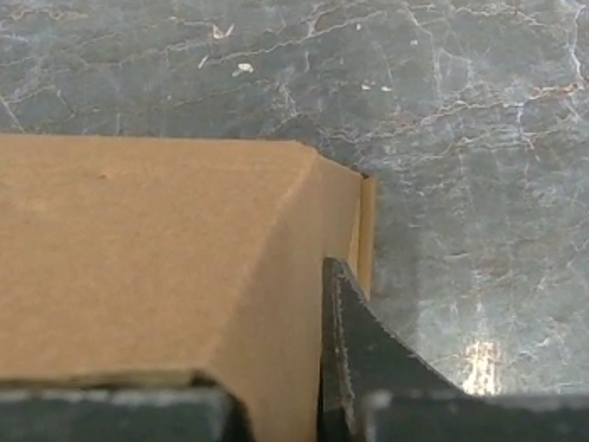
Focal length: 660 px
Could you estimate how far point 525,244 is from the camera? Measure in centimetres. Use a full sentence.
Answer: The range from the camera to point 525,244 is 31.5cm.
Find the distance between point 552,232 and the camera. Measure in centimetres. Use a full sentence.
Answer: The camera is separated from point 552,232 by 31.4cm.
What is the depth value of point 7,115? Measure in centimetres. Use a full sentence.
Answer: From the lens, point 7,115 is about 36.2cm away.
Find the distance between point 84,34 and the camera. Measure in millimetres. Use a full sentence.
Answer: Looking through the camera, point 84,34 is about 360mm away.
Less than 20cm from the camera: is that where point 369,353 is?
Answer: yes
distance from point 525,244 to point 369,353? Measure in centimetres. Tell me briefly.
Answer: Straight-line distance, point 525,244 to point 369,353: 24.7cm.
